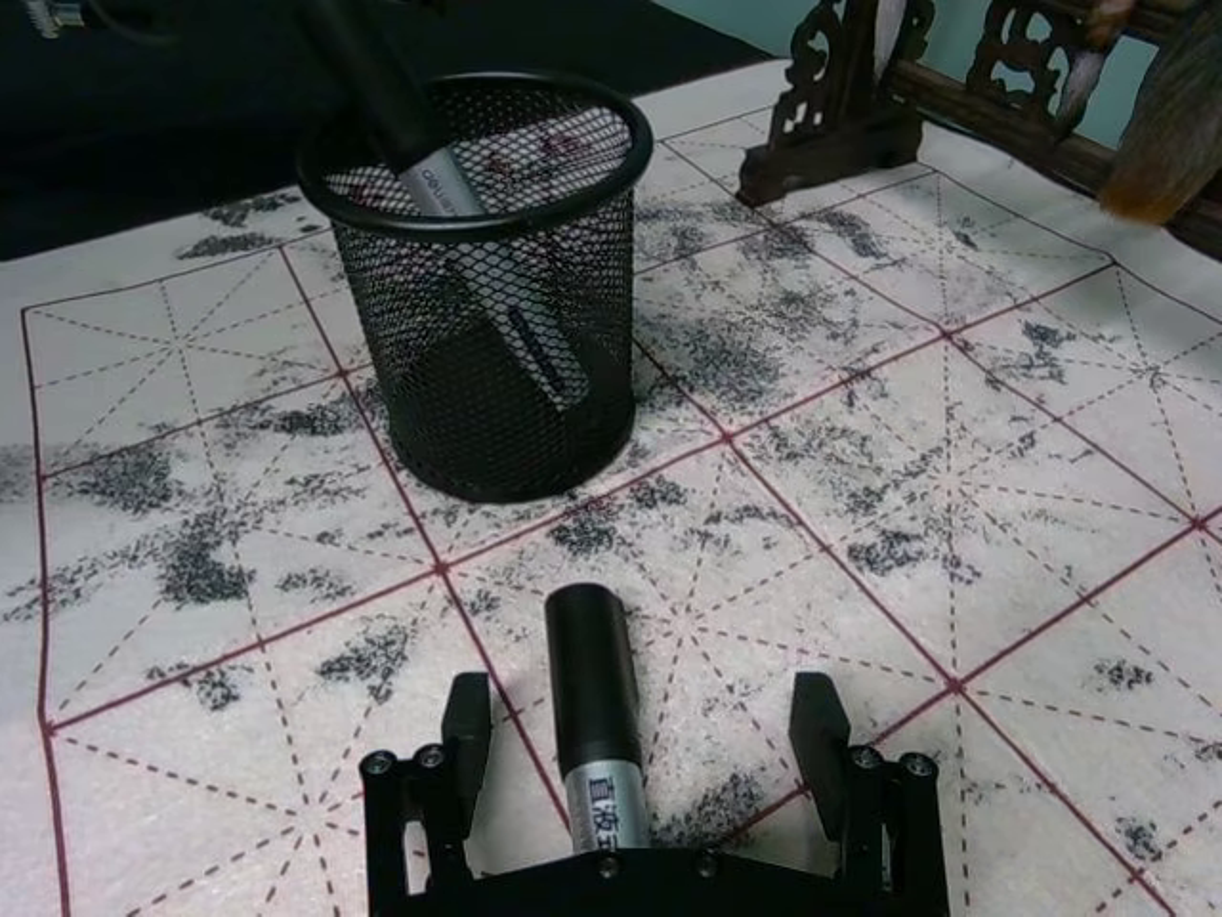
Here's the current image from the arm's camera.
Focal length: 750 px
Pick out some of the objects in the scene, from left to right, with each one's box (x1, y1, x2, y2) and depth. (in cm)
- black mesh pen holder: [298, 75, 653, 502], 19.1 cm
- black marker pen: [298, 0, 588, 411], 19.7 cm
- black marker pen: [546, 583, 649, 852], 17.4 cm
- dark wooden brush rack: [739, 0, 1222, 260], 34.7 cm

